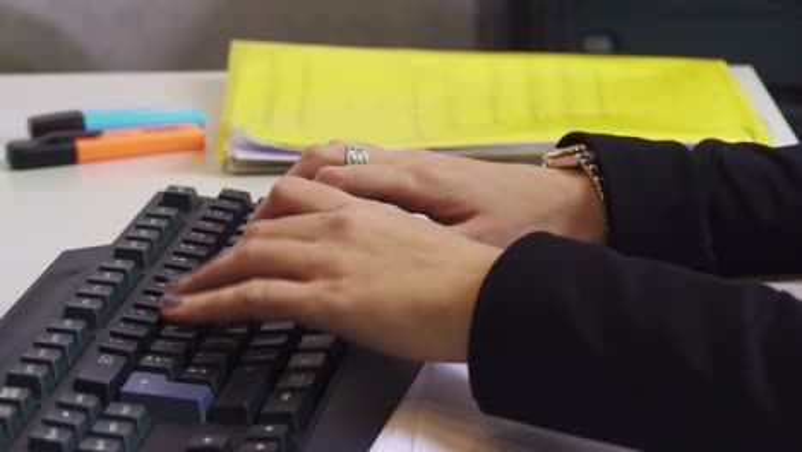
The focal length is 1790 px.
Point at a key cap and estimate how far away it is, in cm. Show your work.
Pixel: (167, 398)
Endpoints: (124, 386), (208, 408)
Apparent size = sqrt((208 - 124)**2 + (408 - 386)**2) = 87 px
True size ~ 3.8 cm
Distance from the camera = focal length * true size / apparent size = 1790 * 3.8 / 87 = 78.2 cm
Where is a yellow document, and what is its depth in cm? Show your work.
Pixel: (475, 98)
Endpoints: (228, 93), (748, 103)
Apparent size = sqrt((748 - 228)**2 + (103 - 93)**2) = 520 px
True size ~ 33.1 cm
Distance from the camera = focal length * true size / apparent size = 1790 * 33.1 / 520 = 113.9 cm
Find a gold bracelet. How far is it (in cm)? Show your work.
Pixel: (580, 163)
Endpoints: (561, 148), (605, 204)
Apparent size = sqrt((605 - 561)**2 + (204 - 148)**2) = 71 px
True size ~ 3.8 cm
Distance from the camera = focal length * true size / apparent size = 1790 * 3.8 / 71 = 95.8 cm
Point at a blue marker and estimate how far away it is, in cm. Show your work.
Pixel: (110, 120)
Endpoints: (28, 124), (203, 115)
Apparent size = sqrt((203 - 28)**2 + (124 - 115)**2) = 175 px
True size ~ 10.7 cm
Distance from the camera = focal length * true size / apparent size = 1790 * 10.7 / 175 = 109.4 cm
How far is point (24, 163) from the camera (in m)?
1.07
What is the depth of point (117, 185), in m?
1.05
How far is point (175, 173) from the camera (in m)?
1.07
